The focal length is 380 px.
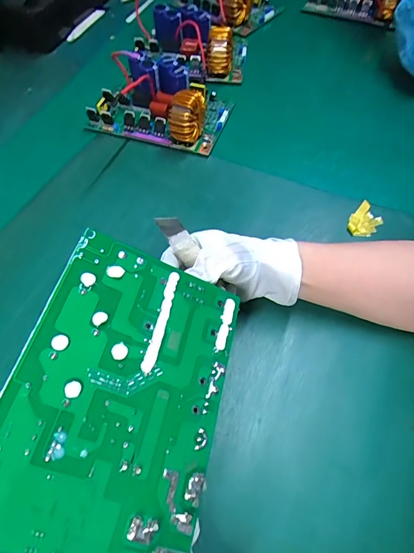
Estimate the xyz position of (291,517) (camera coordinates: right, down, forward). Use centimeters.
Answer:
(7.1, 20.2, 31.8)

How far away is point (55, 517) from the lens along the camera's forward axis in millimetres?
208

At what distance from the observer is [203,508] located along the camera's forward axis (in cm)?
31.5

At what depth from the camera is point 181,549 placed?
0.227m

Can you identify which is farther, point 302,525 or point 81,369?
point 302,525

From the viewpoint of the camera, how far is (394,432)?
1.129ft

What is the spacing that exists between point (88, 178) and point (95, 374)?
1.119ft

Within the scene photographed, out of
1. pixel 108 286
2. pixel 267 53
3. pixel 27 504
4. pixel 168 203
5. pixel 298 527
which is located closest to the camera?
pixel 27 504

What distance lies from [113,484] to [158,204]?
1.136 feet

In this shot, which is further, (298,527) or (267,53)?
(267,53)

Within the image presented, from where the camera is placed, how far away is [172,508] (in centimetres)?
23.4

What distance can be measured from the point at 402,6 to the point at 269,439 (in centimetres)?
63.0

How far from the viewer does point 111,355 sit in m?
0.257

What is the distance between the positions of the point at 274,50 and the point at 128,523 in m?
0.876

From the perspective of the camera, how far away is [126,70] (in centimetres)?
58.2

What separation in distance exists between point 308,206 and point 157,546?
39.5cm

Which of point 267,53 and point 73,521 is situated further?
point 267,53

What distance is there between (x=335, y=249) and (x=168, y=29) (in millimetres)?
516

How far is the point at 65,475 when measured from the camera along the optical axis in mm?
218

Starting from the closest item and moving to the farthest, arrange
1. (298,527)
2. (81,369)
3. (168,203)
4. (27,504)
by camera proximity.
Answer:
(27,504) → (81,369) → (298,527) → (168,203)

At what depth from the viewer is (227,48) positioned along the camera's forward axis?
0.575 metres

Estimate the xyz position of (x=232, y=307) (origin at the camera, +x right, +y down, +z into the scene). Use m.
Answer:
(0.021, 0.026, 0.314)

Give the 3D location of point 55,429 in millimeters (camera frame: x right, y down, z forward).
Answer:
(-90, 91, 225)
